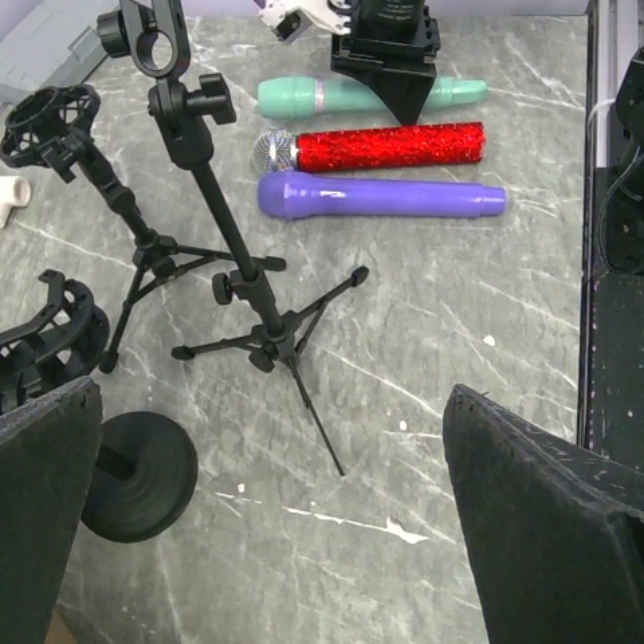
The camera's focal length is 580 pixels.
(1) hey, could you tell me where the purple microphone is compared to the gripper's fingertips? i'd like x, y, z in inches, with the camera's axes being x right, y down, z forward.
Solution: (0.4, -5.6, 16.1)
